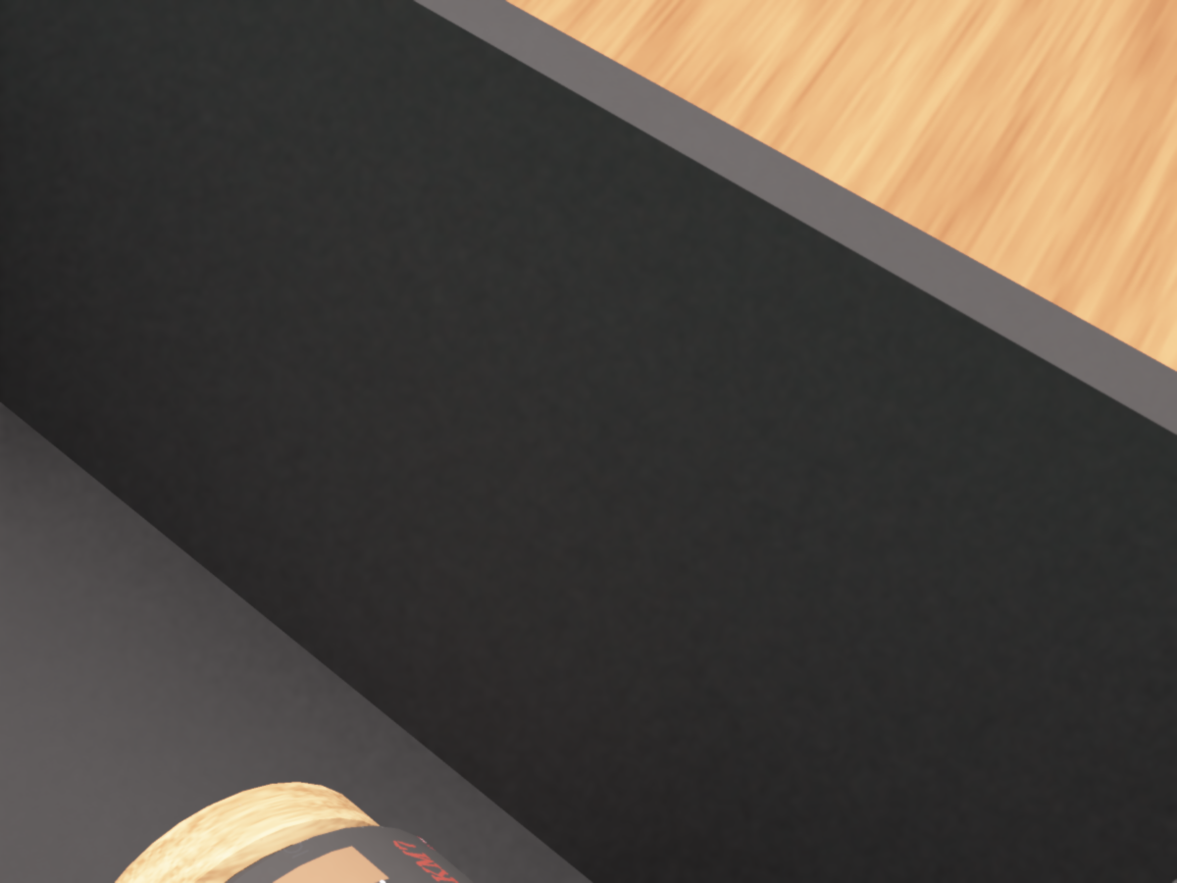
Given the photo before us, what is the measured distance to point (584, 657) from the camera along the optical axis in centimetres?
51.8

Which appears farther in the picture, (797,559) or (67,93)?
(67,93)

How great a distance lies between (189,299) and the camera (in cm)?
57.9

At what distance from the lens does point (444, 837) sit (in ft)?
1.839

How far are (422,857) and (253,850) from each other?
0.026 m

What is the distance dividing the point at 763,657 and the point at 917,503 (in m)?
0.057

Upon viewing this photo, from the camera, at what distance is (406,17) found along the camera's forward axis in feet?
1.565

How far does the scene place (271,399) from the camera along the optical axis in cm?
57.0

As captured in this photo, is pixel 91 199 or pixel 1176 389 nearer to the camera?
pixel 1176 389

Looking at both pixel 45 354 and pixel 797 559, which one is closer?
pixel 797 559

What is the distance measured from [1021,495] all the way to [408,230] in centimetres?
13.8

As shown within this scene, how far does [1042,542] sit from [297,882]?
127mm

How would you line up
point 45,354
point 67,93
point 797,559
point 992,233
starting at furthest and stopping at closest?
point 992,233, point 45,354, point 67,93, point 797,559

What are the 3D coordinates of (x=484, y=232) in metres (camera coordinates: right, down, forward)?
(-0.017, -0.034, 0.486)

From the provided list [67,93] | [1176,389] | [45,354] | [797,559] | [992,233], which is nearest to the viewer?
[1176,389]

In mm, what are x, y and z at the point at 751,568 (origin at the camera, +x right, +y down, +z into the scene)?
(25, 20, 466)

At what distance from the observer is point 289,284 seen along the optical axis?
0.545 m

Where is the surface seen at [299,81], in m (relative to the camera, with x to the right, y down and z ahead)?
(-0.049, -0.061, 0.512)

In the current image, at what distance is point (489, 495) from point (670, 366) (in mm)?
70

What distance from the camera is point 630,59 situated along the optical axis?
2.618 ft

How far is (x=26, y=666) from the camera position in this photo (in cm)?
60.2

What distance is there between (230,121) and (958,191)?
0.847 ft

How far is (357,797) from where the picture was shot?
1.869 ft
